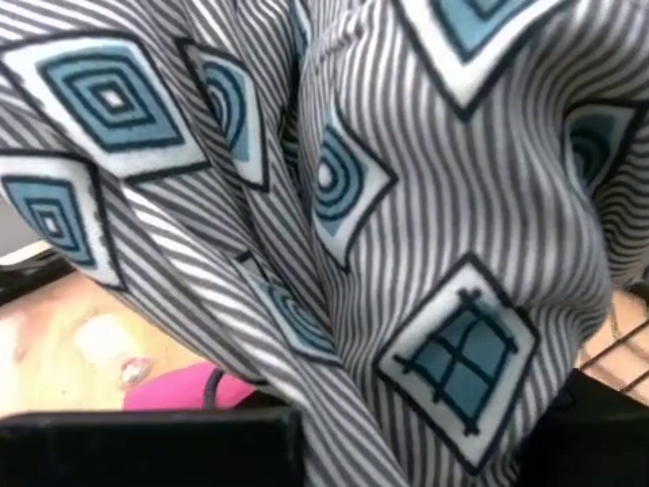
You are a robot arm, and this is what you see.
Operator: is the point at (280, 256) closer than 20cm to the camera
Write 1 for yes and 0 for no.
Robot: 1
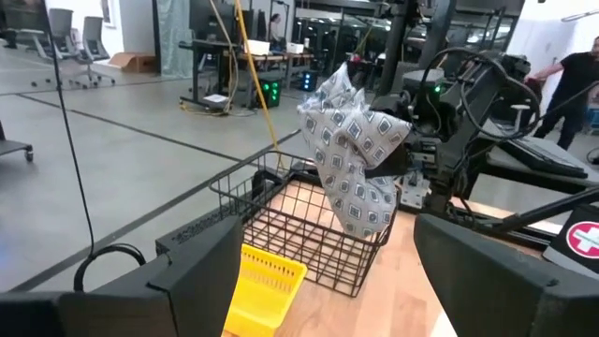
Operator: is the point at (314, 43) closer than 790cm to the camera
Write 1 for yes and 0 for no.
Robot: 1
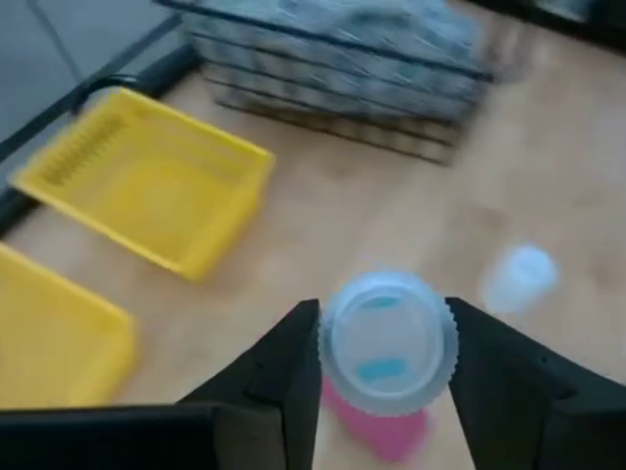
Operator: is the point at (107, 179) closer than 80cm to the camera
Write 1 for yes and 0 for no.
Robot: 1
